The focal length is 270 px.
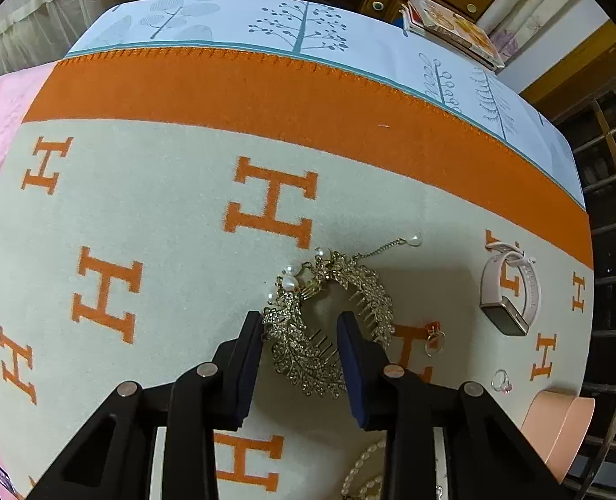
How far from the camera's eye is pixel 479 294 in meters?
0.158

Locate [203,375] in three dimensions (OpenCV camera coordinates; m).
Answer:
(-0.031, 0.038, 0.071)

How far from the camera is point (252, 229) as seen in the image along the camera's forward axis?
13.8cm

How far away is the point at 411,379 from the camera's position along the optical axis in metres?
0.070

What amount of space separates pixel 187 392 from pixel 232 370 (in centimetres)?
1.7

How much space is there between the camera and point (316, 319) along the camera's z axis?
134 mm

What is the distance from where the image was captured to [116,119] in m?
0.132

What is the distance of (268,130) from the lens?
0.149 metres

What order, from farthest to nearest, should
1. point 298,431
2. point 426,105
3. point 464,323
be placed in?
point 426,105, point 464,323, point 298,431

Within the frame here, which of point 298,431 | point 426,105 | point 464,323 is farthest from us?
point 426,105

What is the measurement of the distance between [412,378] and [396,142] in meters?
0.148

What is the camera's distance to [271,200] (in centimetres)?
14.2

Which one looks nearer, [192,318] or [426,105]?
[192,318]

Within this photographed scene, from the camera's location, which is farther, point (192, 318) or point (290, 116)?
point (290, 116)

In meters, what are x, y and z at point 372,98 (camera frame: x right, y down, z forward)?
(0.047, -0.108, 0.168)

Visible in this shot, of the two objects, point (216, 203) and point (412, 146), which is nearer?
point (216, 203)

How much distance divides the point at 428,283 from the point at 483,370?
0.281ft

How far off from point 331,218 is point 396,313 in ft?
0.213

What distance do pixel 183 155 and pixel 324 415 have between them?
6.54 inches

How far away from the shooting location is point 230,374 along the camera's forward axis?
0.243 feet

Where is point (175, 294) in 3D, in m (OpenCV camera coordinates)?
(-0.067, 0.023, 0.125)

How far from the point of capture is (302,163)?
149 millimetres

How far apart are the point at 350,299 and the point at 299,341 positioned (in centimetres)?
3.5
